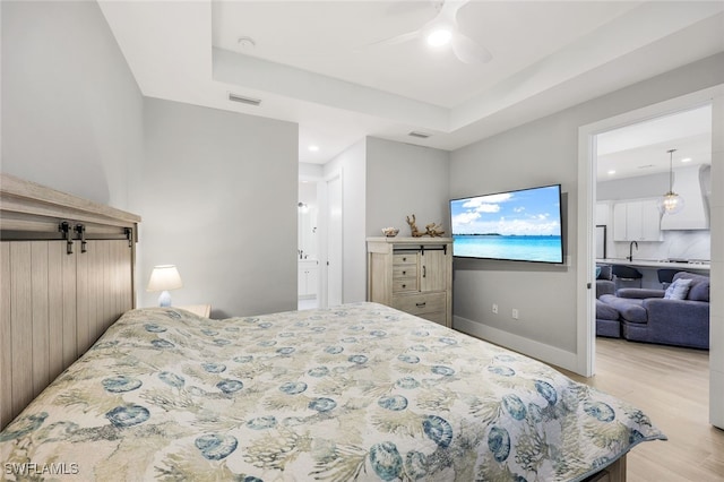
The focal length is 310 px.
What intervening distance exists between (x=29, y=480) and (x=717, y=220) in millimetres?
3376

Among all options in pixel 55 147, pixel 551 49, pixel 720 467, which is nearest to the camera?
pixel 55 147

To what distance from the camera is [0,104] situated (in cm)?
92

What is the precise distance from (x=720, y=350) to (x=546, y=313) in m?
1.25

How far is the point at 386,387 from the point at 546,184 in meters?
2.97

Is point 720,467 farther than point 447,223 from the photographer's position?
No

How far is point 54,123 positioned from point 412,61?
2427mm

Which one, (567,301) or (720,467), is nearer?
(720,467)

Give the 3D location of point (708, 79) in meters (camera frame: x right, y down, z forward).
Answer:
(2.37, -1.10, 2.11)

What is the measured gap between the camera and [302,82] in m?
2.78

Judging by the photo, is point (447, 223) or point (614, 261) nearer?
point (447, 223)

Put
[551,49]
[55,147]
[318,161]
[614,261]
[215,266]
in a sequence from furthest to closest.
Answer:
[614,261]
[318,161]
[215,266]
[551,49]
[55,147]

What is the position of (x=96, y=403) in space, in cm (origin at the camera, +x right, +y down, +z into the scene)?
(-65, 40, 76)

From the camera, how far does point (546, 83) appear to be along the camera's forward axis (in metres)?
2.58

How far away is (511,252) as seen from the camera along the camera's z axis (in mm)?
3373

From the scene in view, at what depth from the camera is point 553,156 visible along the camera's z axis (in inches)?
122

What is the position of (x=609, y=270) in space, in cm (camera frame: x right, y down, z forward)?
(452, 55, 564)

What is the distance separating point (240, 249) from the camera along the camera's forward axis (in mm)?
3084

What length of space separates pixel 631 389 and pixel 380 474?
2.97 meters

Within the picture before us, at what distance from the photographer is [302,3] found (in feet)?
6.49

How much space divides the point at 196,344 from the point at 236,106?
2.36 metres

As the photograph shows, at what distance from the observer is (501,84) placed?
2967 millimetres

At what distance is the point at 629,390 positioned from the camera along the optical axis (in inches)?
101
